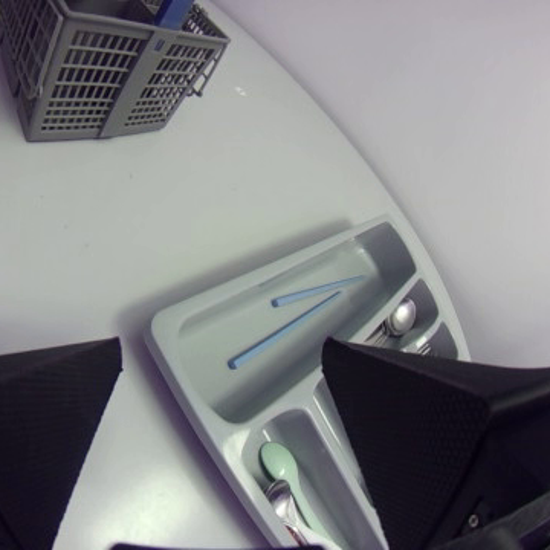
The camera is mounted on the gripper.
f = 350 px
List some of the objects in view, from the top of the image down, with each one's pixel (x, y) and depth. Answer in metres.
1. metal spoon: [402, 318]; 0.384 m
2. gray cutlery tray: [240, 358]; 0.244 m
3. light green spoon: [277, 460]; 0.213 m

